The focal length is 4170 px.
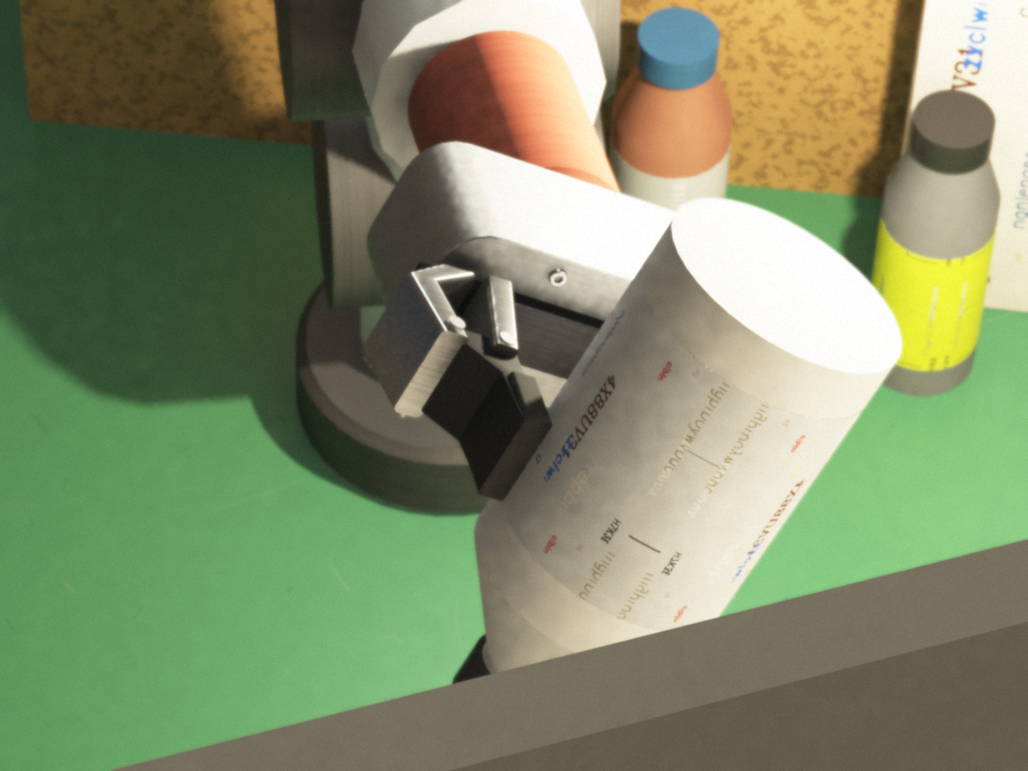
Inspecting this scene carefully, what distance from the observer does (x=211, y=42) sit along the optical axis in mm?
1623

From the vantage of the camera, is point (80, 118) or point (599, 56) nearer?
point (599, 56)

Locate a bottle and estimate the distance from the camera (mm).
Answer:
(680, 438), 1007 mm

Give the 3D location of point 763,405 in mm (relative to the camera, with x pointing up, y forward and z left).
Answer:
(-5, 1000, -60)

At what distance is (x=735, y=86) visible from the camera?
161.3 centimetres

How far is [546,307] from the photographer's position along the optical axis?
1.090 m

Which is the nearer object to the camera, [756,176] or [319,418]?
[319,418]

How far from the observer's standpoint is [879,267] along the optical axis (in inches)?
61.08

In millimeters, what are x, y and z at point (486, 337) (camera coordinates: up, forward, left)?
(12, 1056, 7)

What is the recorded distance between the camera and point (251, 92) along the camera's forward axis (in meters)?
1.642

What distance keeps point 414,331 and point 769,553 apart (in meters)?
0.498

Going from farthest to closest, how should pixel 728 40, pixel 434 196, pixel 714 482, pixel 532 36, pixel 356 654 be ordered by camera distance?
pixel 728 40 → pixel 356 654 → pixel 532 36 → pixel 434 196 → pixel 714 482

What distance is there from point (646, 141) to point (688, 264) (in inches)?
21.29

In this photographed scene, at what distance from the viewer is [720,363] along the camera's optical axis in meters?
0.997

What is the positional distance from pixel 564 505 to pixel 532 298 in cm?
8.2

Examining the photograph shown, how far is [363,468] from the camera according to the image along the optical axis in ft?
5.019

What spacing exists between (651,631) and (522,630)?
0.107ft

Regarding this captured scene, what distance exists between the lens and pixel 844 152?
5.363ft
